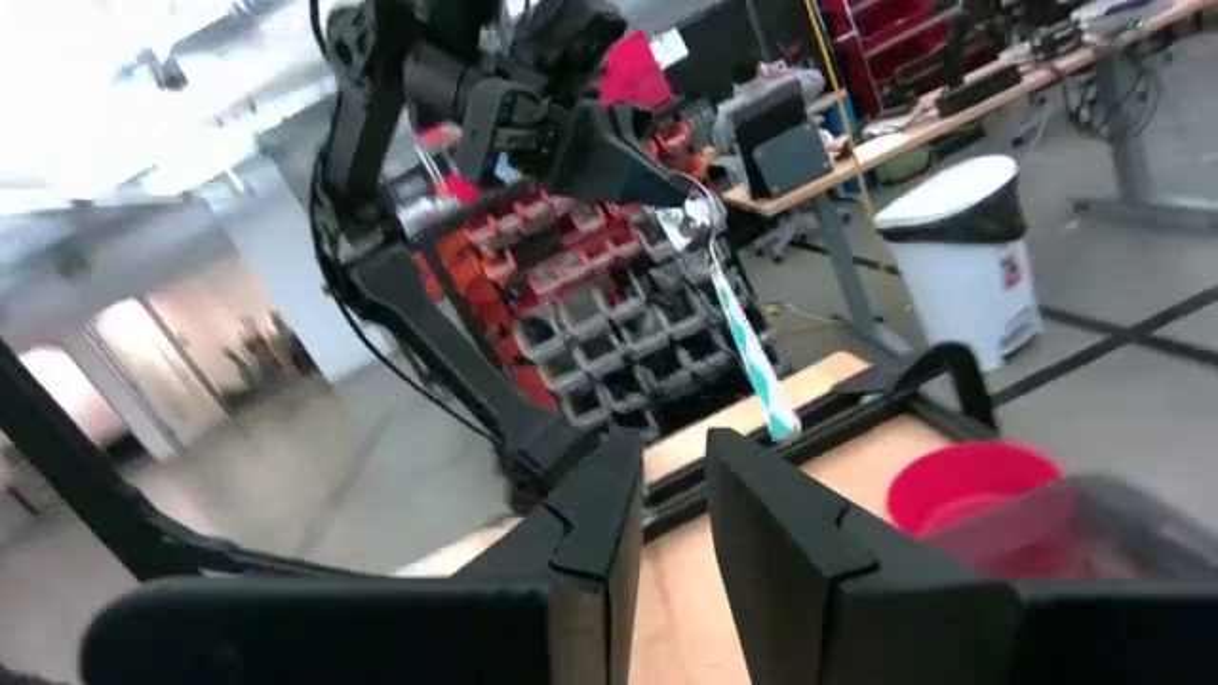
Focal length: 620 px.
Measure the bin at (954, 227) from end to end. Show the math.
Actual size ≈ 63.7 cm
Edges: (937, 174), (1014, 348)
Size in pixels = √((1014 - 937)² + (348 - 174)²) = 190 px
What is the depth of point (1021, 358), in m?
2.035
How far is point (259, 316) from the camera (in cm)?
469.4
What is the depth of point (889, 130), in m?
2.250
